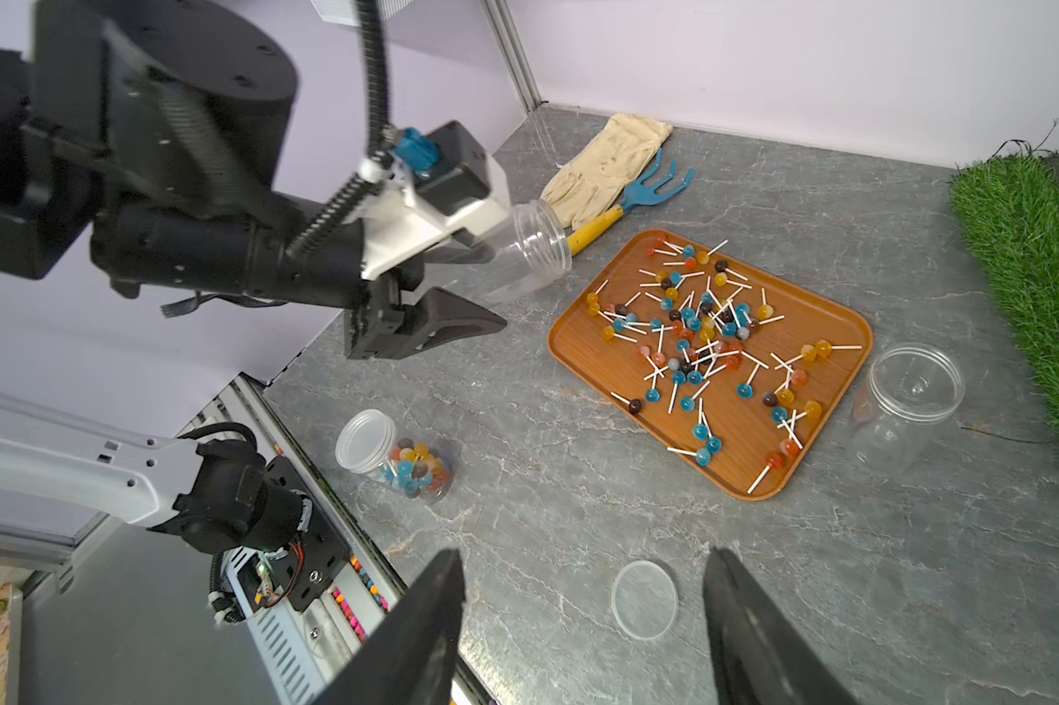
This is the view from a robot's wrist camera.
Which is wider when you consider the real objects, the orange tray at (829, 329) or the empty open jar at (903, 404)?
orange tray
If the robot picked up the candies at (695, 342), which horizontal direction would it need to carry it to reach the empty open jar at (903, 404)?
right
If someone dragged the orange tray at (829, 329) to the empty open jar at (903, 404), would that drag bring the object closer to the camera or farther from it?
closer
